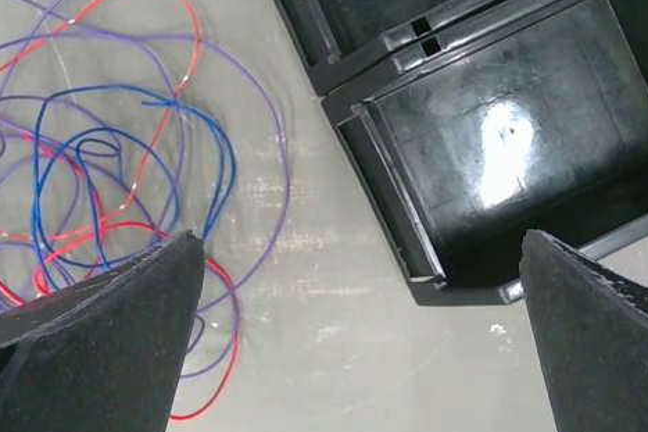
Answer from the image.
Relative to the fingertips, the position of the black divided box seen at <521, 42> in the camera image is higher.
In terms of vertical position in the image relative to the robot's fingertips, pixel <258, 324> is further down.
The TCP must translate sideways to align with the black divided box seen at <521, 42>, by 9 centimetres to the right.
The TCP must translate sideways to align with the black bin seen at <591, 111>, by 13 centimetres to the right.
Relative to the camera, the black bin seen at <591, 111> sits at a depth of 31 centimetres.
